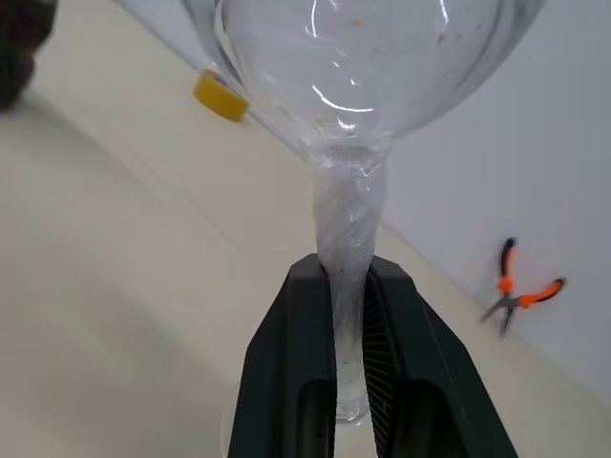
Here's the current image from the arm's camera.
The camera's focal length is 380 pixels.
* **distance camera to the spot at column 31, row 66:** 9.9 inches.
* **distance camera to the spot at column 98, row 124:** 14.0 inches.
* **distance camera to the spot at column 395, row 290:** 2.9 inches.
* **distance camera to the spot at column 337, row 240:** 3.2 inches.
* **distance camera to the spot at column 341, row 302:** 3.3 inches.
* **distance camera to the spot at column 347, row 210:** 3.1 inches.
